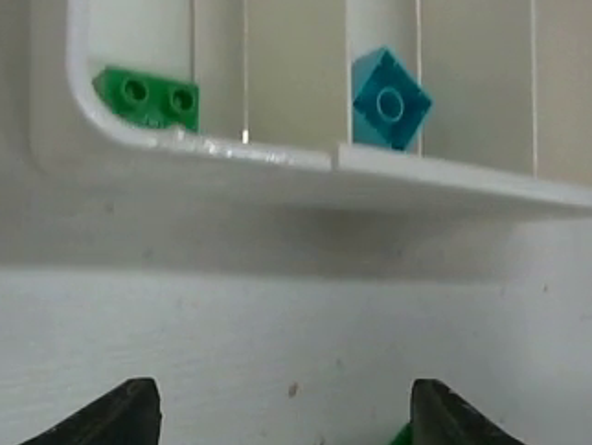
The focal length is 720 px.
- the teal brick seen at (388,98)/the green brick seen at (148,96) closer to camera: the green brick
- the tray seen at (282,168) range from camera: 18.7cm
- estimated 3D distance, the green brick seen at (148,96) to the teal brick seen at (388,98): 9.9cm
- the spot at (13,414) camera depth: 22.2cm
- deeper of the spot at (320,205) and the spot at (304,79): the spot at (320,205)
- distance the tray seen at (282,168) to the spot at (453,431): 9.5cm
